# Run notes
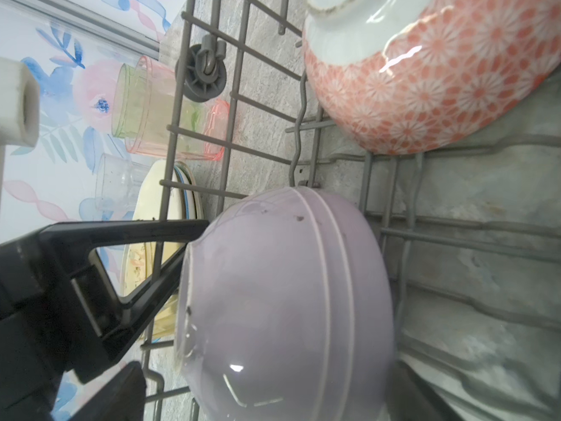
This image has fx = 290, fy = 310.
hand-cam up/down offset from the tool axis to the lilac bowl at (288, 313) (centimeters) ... 2.1 up
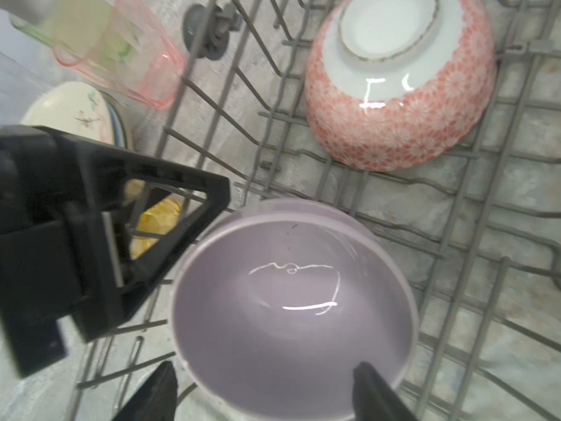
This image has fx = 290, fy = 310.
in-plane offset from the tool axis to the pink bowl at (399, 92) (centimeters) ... 7.2 to the right / 7.4 up
